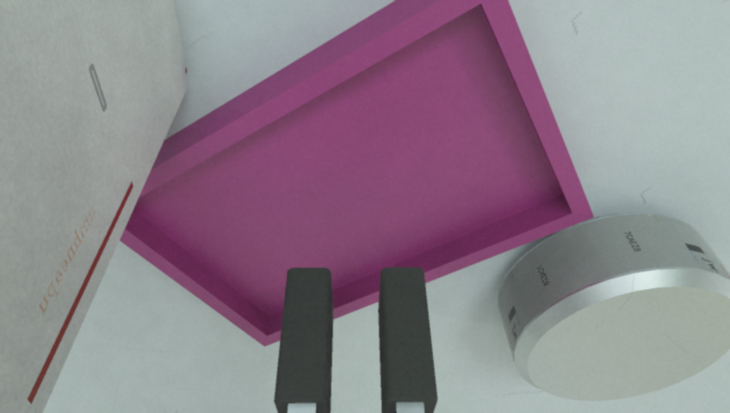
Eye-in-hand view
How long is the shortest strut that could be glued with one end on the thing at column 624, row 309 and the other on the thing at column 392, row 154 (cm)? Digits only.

1.3

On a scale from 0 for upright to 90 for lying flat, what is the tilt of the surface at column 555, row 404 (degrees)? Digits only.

90

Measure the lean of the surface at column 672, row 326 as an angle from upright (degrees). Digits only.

90

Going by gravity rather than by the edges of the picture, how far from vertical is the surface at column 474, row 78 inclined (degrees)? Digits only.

90

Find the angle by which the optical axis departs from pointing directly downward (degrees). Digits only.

42

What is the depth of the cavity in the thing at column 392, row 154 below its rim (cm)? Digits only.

1.0

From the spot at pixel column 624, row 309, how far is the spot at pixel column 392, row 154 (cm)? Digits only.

9.5

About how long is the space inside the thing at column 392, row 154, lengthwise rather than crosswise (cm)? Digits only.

12.7

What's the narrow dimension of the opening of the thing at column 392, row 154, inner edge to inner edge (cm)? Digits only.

8.1

